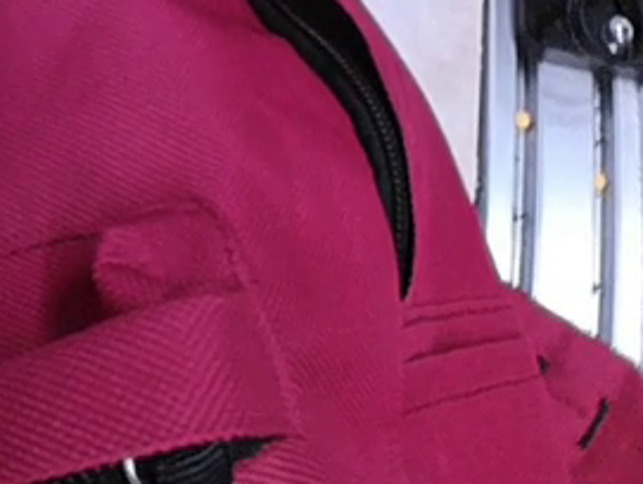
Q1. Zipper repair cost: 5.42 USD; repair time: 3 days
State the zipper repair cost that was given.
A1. The zipper repair cost is 5.42 USD.

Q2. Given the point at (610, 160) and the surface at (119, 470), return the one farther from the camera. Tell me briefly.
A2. the point at (610, 160)

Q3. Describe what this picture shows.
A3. A close-up of a bright pink fabric item with a black zipper, a strap and stitched seams, with a shiny metallic, ridged object in the background at the right.

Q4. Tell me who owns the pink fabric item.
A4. Can't tell from the photo.

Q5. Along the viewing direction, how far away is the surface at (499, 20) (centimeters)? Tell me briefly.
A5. Approximately 29.0 cm.

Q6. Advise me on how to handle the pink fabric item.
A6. Grip it by a sturdy fabric part such as the strap, and avoid snagging the zipper.

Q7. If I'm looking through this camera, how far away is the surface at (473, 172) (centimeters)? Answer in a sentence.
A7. The camera is 27.1 cm from the surface at (473, 172).

